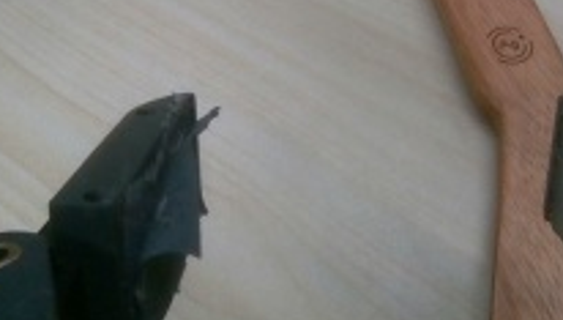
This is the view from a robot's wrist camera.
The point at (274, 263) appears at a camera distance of 0.134 m.
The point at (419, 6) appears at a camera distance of 0.163 m.
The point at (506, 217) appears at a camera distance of 0.126 m.
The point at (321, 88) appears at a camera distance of 0.153 m.
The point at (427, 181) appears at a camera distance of 0.140 m.
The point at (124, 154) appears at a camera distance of 0.077 m.
